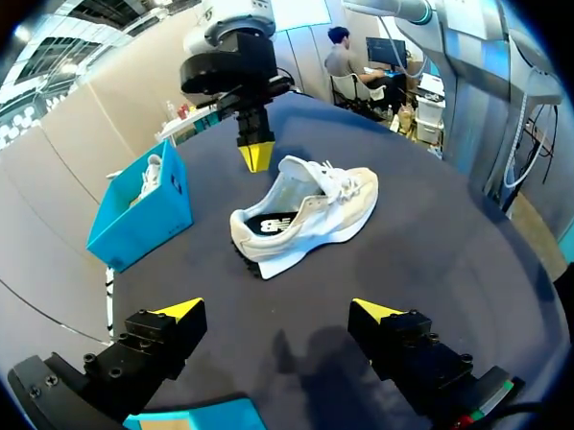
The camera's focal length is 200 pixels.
distance from the spot at pixel (145,148) to the spot at pixel (378,119) (centimeters)	293
the spot at pixel (350,263) / the spot at pixel (372,270) distance (centimeters)	4
the spot at pixel (145,148) camera distance (centimeters)	208
the spot at pixel (266,148) distance to camera (centimeters)	23
the spot at pixel (112,243) camera range (centimeters)	37
the spot at pixel (350,263)/the spot at pixel (378,119) farther from lens	spot at pixel (378,119)
spatial distance the spot at pixel (266,148) to the spot at pixel (112,243) (centimeters)	46
